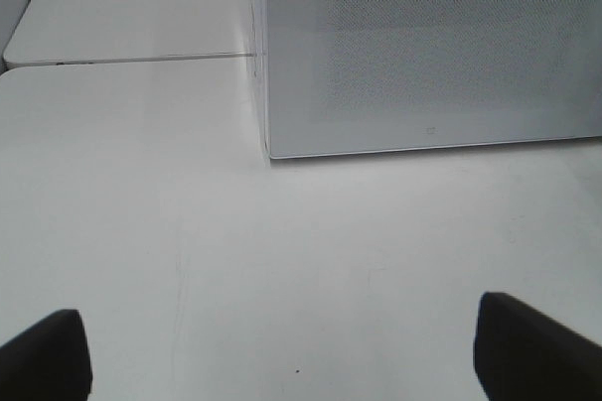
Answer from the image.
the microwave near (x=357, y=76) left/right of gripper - Right
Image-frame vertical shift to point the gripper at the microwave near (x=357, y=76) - Up
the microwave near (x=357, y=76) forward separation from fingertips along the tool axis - 36 centimeters
